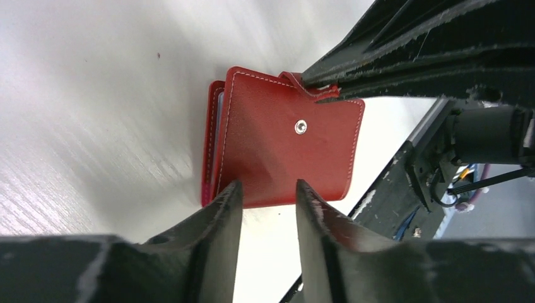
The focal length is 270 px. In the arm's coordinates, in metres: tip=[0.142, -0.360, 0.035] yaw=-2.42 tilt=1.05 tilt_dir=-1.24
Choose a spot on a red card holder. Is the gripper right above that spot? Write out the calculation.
Red card holder: pixel (283, 140)
Where the gripper would land: (259, 185)
Error right in the picture ≈ 0.014 m
Error up in the picture ≈ 0.026 m
Picture right, in the arm's axes = (cos(yaw), sin(yaw)) = (cos(-2.42), sin(-2.42)) = (-0.751, -0.661)
Picture up, in the arm's axes = (-sin(yaw), cos(yaw)) = (0.661, -0.751)
Move = error right × picture right + error up × picture up = 0.014 × (-0.751, -0.661) + 0.026 × (0.661, -0.751) = (0.007, -0.029) m
Goal = tip + move = (0.142, -0.360) + (0.007, -0.029) = (0.149, -0.389) m
Distance to move = √(0.007² + (-0.029)²) = 0.030 m
Lined up (within 0.02 m)? 0.030 ≥ 0.02, so no
